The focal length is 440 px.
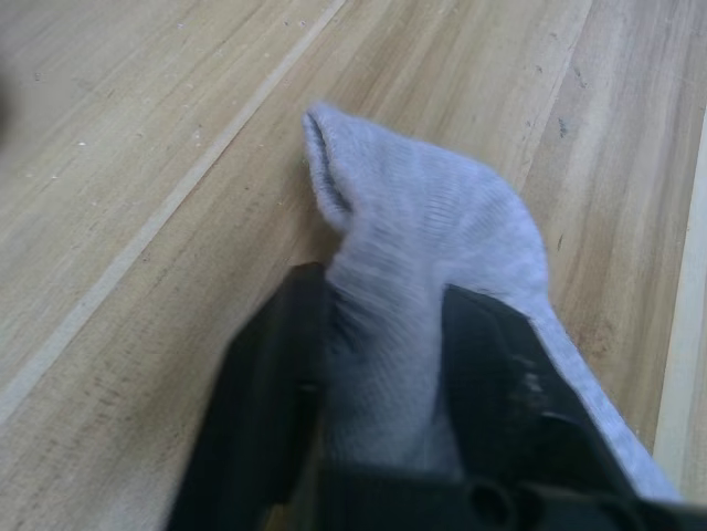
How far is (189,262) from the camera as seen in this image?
120 mm

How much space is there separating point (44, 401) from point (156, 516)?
0.122 ft

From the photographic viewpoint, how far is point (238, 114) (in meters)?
0.145

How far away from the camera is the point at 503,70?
0.582 ft

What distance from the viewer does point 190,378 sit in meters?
0.108

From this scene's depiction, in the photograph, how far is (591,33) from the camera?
0.644 feet

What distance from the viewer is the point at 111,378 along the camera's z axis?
0.346 ft

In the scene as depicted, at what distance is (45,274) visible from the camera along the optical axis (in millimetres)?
113

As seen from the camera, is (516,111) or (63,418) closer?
(63,418)

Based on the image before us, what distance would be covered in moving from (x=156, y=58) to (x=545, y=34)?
6.35 inches

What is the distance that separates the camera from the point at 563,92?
0.178m

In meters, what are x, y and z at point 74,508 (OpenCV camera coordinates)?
(-0.059, 0.053, 0.093)

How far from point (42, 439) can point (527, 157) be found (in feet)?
0.554

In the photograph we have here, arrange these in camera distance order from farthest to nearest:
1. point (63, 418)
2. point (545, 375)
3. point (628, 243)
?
point (628, 243) → point (63, 418) → point (545, 375)

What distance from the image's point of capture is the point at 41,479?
0.308ft

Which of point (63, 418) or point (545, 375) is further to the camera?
point (63, 418)

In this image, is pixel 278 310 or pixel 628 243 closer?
pixel 278 310

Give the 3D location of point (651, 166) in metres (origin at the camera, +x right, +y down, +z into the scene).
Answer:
(0.119, -0.038, 0.169)

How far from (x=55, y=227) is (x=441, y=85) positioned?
139 mm

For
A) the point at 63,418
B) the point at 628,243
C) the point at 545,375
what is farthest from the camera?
the point at 628,243

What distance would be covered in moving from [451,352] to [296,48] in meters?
0.131

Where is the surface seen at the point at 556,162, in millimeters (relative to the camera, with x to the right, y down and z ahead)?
(78, -37, 162)
